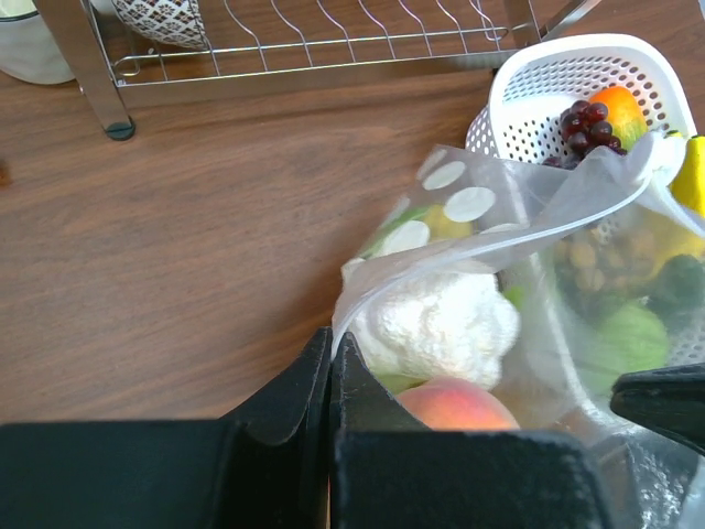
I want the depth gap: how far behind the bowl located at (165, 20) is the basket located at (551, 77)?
0.163 m.

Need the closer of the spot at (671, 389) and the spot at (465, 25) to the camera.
The spot at (671, 389).

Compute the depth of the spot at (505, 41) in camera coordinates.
0.463 m.

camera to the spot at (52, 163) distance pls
0.330 m.

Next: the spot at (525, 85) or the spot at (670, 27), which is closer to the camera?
The spot at (525, 85).

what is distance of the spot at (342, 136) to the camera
0.406 m.

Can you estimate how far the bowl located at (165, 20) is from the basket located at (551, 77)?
0.363 m.

